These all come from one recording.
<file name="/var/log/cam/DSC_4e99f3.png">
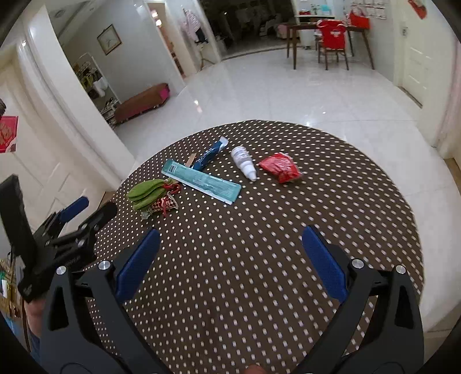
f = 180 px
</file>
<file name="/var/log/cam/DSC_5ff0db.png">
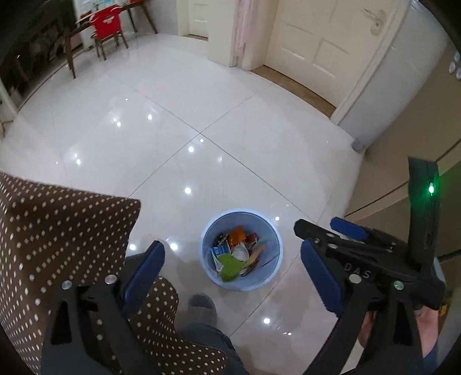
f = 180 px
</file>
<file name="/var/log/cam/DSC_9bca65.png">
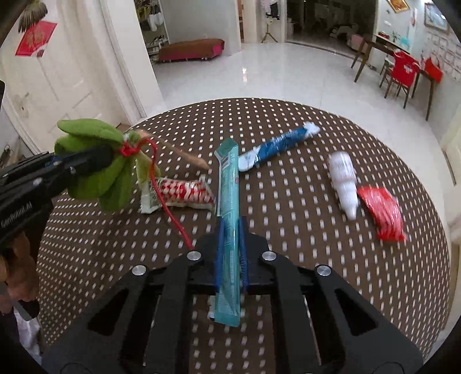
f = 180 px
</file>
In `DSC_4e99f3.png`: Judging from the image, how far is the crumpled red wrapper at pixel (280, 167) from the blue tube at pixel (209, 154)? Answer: ~4.8 inches
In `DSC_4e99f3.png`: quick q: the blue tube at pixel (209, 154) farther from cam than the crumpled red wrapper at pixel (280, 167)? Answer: Yes
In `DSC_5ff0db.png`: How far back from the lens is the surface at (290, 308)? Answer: ~24.5 inches
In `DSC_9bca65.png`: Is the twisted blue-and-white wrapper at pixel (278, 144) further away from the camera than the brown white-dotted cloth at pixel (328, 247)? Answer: Yes
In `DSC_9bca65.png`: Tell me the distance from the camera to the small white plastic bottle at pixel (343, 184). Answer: ~5.1 inches
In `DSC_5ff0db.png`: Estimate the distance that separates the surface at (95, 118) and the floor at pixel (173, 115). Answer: ~26.7 inches
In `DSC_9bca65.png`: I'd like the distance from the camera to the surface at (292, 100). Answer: ~57.2 inches
